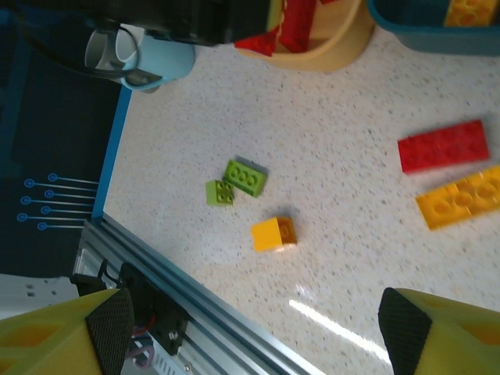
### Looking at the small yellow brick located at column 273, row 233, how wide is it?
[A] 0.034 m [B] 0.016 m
[A]

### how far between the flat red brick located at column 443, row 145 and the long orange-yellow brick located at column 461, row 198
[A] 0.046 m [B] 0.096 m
[A]

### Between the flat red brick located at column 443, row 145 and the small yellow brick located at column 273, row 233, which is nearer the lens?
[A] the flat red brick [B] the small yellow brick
[A]

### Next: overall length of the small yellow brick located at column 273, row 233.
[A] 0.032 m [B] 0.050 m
[B]

